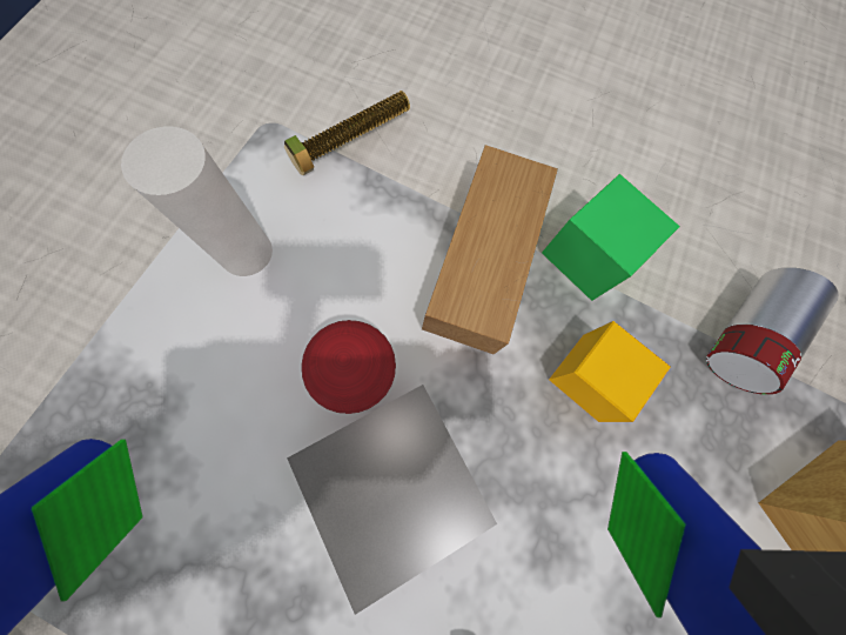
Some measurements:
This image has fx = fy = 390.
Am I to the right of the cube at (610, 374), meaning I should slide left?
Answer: no
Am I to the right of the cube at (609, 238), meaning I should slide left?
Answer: no
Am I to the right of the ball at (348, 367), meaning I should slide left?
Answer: yes
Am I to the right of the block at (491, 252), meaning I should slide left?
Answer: no
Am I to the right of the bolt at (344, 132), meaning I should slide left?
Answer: yes
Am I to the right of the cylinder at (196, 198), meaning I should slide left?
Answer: yes
